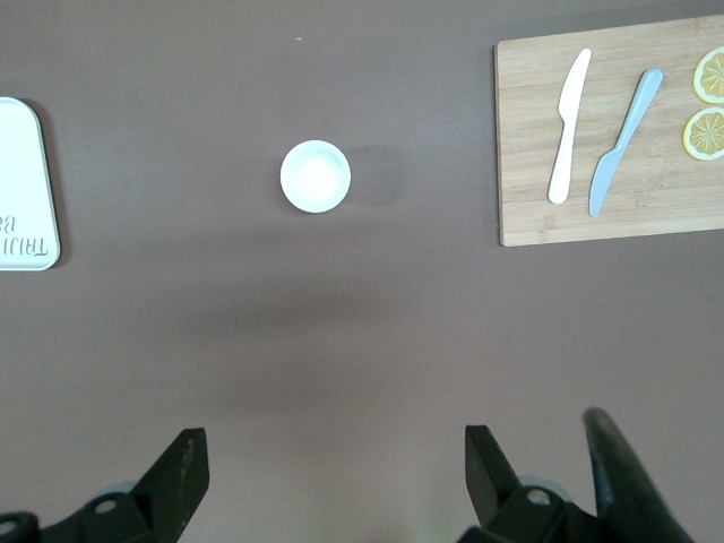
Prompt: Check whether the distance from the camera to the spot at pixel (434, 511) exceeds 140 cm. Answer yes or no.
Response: no

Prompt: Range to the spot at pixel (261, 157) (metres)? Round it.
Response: 0.55

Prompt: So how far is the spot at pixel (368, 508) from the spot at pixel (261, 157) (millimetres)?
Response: 528

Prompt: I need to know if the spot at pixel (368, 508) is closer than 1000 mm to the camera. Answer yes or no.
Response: yes

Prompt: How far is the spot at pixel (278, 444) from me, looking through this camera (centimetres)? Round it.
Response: 64

